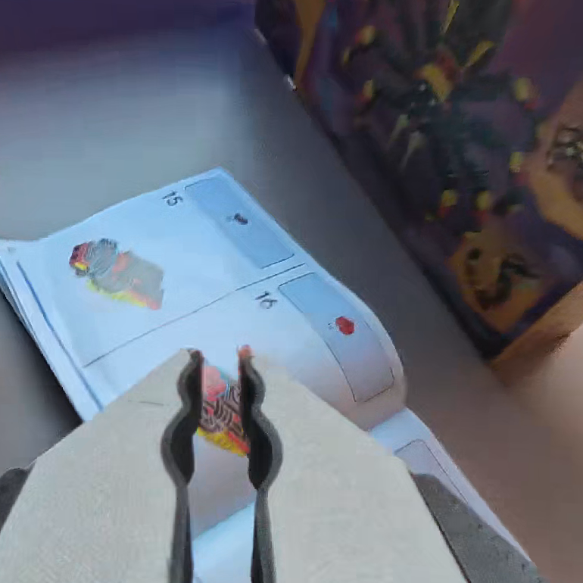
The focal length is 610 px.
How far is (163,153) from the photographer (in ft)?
0.878

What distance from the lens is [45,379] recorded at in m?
0.200

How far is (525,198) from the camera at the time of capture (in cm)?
20.5

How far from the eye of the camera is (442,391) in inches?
9.05

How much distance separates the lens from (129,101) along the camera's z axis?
280mm

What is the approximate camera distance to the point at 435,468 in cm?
20.8

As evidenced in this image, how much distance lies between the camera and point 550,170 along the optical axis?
0.194 m

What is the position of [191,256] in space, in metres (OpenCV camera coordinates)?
(-0.038, -0.010, 0.229)

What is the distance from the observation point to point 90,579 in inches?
2.71

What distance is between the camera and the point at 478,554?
7.9 cm
